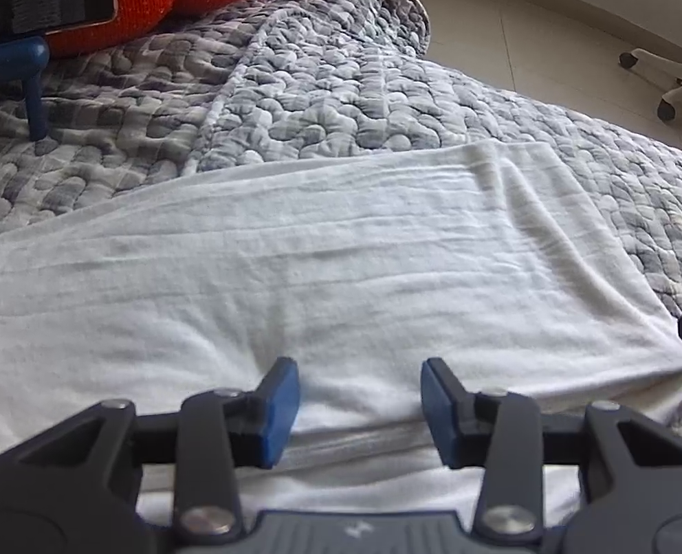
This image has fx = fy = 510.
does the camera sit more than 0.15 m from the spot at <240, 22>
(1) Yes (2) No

1

